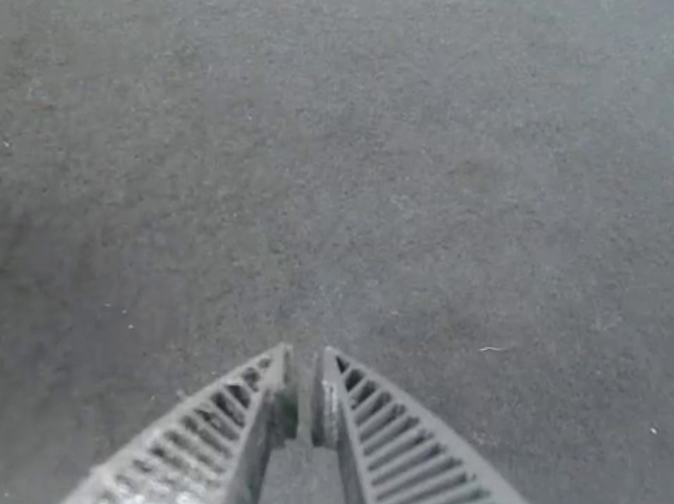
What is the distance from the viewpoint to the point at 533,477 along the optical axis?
0.168m

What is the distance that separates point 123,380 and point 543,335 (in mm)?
124

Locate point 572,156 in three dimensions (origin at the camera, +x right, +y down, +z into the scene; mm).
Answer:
(79, -32, 217)

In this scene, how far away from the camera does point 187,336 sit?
194 mm

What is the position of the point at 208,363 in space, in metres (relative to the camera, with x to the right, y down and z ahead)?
(-0.038, 0.033, 0.189)

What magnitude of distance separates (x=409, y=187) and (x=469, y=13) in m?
0.087

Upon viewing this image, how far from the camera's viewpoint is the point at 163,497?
8.8cm

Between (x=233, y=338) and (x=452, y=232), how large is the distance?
7.7 centimetres

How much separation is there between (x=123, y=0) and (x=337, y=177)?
13.2cm

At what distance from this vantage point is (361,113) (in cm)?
23.3

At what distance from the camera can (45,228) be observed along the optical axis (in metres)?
0.218

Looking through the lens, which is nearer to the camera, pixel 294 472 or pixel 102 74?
pixel 294 472

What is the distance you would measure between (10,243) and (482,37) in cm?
18.6

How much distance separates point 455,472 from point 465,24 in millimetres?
201

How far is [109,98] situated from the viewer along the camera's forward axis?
24.6 centimetres

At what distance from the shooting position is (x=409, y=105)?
0.233m

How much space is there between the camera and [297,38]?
255 mm

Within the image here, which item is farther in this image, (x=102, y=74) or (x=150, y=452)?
(x=102, y=74)

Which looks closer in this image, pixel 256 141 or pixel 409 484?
pixel 409 484

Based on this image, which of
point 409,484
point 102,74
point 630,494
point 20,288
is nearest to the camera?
point 409,484

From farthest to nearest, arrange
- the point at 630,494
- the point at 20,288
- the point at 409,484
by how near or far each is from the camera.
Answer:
the point at 20,288, the point at 630,494, the point at 409,484

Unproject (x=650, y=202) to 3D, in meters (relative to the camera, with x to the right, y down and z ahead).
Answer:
(0.100, -0.016, 0.206)

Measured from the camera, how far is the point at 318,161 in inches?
8.82
